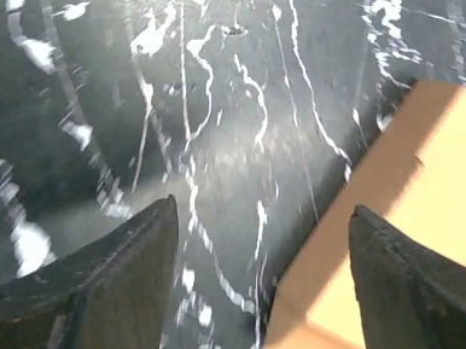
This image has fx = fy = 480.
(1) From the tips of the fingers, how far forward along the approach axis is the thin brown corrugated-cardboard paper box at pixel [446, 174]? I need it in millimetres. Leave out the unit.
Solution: 56
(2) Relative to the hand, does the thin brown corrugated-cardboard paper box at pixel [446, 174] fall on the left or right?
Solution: right
